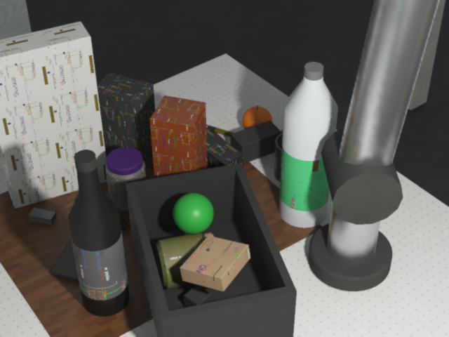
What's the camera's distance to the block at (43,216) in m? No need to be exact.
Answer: 1.5 m
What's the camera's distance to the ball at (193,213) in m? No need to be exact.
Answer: 1.3 m
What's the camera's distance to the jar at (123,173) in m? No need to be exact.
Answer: 1.4 m
